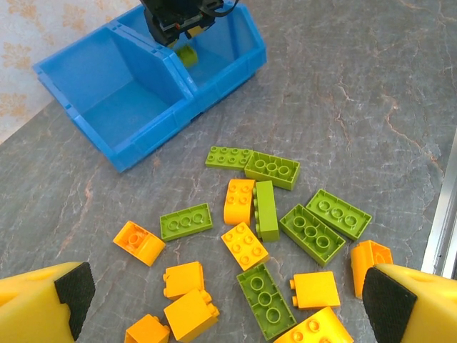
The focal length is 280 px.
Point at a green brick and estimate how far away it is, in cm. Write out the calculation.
Pixel: (272, 312)
Endpoints: (251, 308), (281, 293)
Span in pixels = sqrt((281 - 251)^2 + (308 - 293)^2) = 34 px
Real span ≈ 3.2 cm
Distance = focal length * real span / span in pixels = 280 * 3.2 / 34 = 26.4 cm
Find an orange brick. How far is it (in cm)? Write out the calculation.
Pixel: (238, 199)
Endpoints: (225, 200), (251, 203)
Span in pixels = sqrt((251 - 225)^2 + (203 - 200)^2) = 26 px
Real span ≈ 3.1 cm
Distance = focal length * real span / span in pixels = 280 * 3.1 / 26 = 33.4 cm
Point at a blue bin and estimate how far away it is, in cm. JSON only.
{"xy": [124, 87], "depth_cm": 56.3}
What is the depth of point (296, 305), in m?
0.271
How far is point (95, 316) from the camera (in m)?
0.314
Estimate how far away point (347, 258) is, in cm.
29.6
